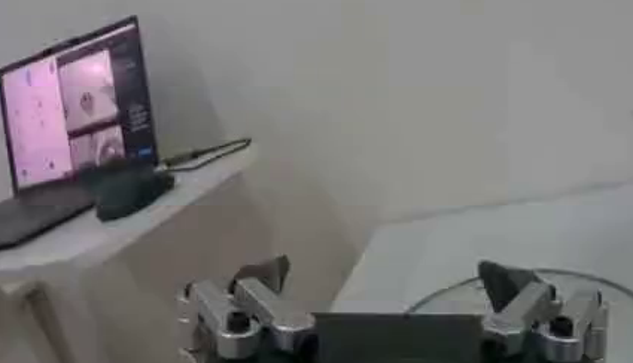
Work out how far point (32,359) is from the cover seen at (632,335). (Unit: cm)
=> It comes to 92.8 cm.
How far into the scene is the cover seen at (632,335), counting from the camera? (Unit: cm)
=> Somewhere near 42.7 cm.
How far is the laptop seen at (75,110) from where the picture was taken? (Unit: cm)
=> Roughly 88.2 cm.
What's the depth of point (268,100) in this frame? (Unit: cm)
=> 87.8 cm, roughly.
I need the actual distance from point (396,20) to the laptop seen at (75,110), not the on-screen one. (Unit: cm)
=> Around 57.3 cm, point to point.
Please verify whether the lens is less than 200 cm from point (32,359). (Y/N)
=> Y.
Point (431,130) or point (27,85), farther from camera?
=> Point (27,85) is farther.
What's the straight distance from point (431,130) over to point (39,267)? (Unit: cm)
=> 55.5 cm or so.
